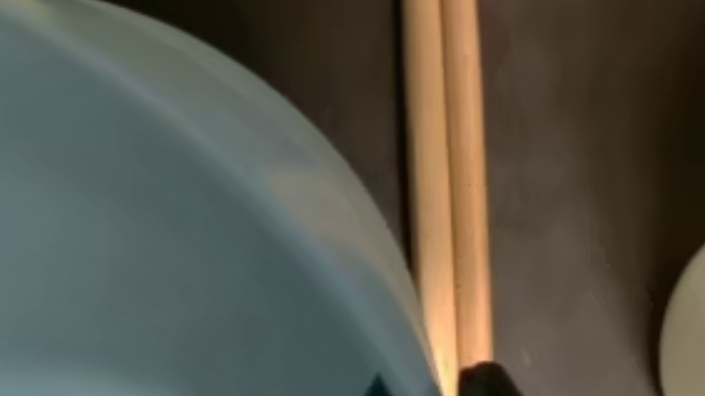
Which is closer: pixel column 586, row 332, pixel column 225, row 3?
Pixel column 225, row 3

I want to know how far pixel column 459, row 307 is from the camera.
15.0 centimetres

So how far is pixel column 225, row 3 from pixel column 459, row 307?
6.9 centimetres

Tell me how far into the scene pixel column 536, row 23 sits, measured from the camera.
15.8 centimetres

Tell me the distance from the camera to pixel column 519, row 205.
16.0 centimetres

How far is pixel column 536, row 23 away from pixel column 586, row 332?
6.4 centimetres

